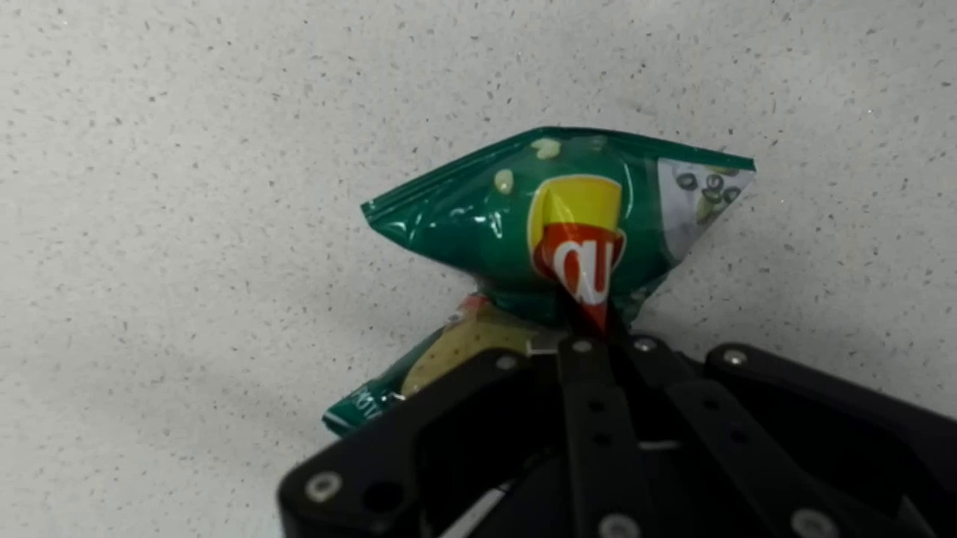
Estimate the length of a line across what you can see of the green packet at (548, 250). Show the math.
Actual size ≈ 6.1 cm
Edge pixels: (537, 323), (567, 127)
Apparent size = √((567 - 537)² + (323 - 127)²) = 198 px
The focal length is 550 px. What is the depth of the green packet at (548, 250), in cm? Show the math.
Depth = focal length × actual size / apparent size = 550 × 6.1 / 198 = 16.9 cm
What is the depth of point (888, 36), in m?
0.212
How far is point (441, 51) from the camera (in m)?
0.228
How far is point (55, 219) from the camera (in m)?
0.263
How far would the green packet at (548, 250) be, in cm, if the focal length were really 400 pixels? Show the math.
Depth = focal length × actual size / apparent size = 400 × 6.1 / 198 = 12.3 cm
